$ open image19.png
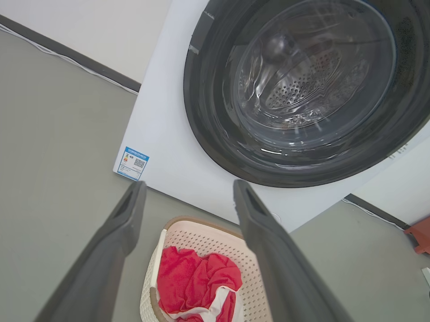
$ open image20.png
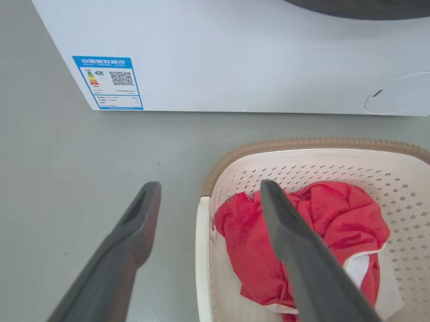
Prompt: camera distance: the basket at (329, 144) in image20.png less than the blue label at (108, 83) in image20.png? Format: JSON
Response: {"result": true}

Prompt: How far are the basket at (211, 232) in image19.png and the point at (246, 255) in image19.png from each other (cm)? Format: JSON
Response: {"result_cm": 11.1}

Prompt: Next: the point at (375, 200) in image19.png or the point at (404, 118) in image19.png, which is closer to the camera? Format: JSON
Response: {"result": "point at (404, 118) in image19.png"}

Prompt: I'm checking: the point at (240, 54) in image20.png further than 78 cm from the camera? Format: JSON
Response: {"result": false}

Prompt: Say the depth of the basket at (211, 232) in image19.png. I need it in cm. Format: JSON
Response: {"result_cm": 54.1}

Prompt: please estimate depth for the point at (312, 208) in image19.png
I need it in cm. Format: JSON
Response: {"result_cm": 68.0}

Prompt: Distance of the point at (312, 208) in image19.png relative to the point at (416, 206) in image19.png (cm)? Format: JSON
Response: {"result_cm": 97.6}

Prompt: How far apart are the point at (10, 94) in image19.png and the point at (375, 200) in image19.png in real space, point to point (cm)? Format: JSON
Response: {"result_cm": 170.5}

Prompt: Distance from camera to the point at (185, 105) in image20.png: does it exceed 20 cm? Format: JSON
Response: {"result": true}

